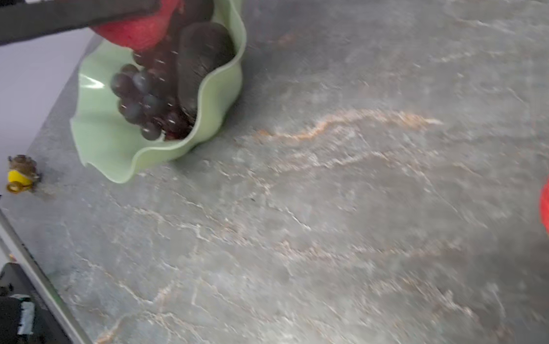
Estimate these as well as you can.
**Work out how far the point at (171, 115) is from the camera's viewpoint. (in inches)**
approximately 13.2in

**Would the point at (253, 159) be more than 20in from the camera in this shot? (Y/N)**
N

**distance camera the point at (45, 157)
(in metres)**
approximately 0.563m

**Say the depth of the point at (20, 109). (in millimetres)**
approximately 642mm

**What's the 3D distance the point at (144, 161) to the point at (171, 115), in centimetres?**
approximately 5.3cm

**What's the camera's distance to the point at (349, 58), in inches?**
approximately 11.6in

